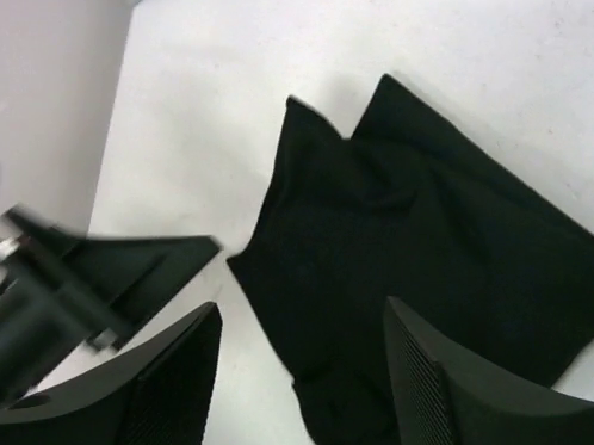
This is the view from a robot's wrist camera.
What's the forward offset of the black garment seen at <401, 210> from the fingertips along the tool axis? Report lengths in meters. 0.125 m.
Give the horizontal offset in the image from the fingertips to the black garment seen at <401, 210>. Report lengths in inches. 2.3 in to the right.
